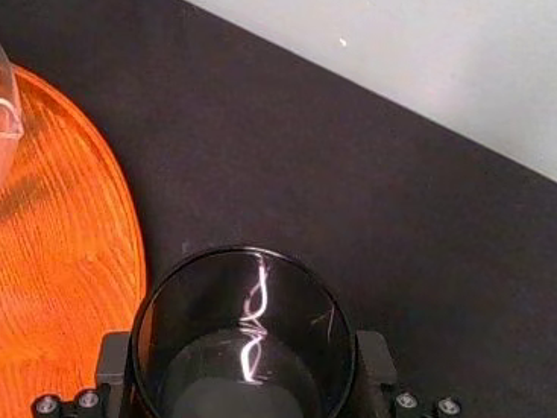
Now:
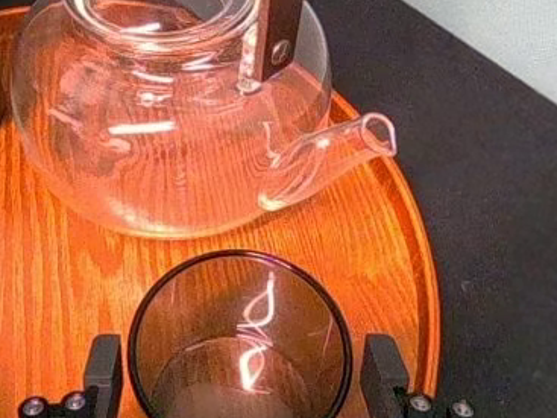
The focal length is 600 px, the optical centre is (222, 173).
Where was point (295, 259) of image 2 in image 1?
[12, 259]
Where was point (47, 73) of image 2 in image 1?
out of view
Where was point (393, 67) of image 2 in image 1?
[120, 42]
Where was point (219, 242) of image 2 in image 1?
out of view
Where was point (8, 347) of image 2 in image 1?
out of view
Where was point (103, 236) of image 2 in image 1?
out of view
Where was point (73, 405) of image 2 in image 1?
on the gripper
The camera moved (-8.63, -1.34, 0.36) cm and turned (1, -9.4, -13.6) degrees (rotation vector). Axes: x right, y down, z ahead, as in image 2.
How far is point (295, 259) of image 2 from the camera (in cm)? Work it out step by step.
Same point in image 1: (12, 259)
Lens distortion: small
With the camera's turn undone = (12, 259) rotated by (-1, 9.4, 13.6) degrees = (102, 227)
Disparity in x = 102 − 295 = -193 px
Pixels from centre = 102 − 222 = -120 px
Depth = (focal length × move right − pixels from centre × move ahead) / disparity = (600 × (-8.63) − (-120) × 0.36) / (-193) = (-5178 − (-43.2)) / (-193) = -5134.8 / (-193) = 26.6 cm
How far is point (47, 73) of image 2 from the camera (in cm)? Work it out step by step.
Same point in image 1: out of view, so can't triangulate
Depth ≈ 23.9 cm
